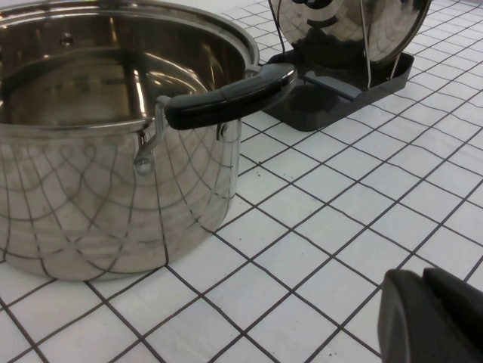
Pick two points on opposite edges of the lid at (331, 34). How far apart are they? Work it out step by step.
Physical size ≈ 15.0 cm
Edges: (284, 34), (415, 34)
Size in pixels = 415 − 284 = 131 px
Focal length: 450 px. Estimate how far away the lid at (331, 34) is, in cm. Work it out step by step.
Depth = focal length × physical size / size in pixels = 450 × 15.0 / 131 = 51.5 cm
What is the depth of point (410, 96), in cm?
62.6
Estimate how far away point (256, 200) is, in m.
0.42
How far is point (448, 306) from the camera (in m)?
0.09
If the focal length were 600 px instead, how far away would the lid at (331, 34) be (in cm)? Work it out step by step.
Depth = focal length × physical size / size in pixels = 600 × 15.0 / 131 = 68.7 cm
